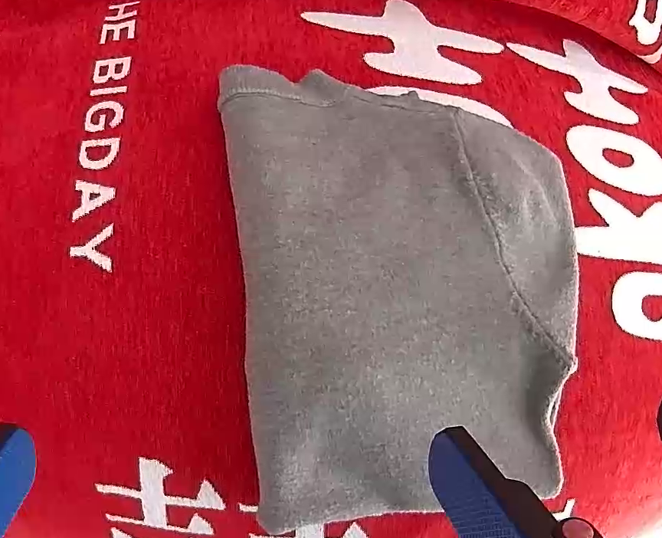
Depth reading at the spot at (430, 421)?
Answer:
26.7 cm.
Depth reading at the spot at (38, 416)?
Answer:
28.4 cm.
Depth reading at the spot at (329, 188)?
Answer:
28.7 cm.
Depth reading at the spot at (214, 59)?
Answer:
36.1 cm.
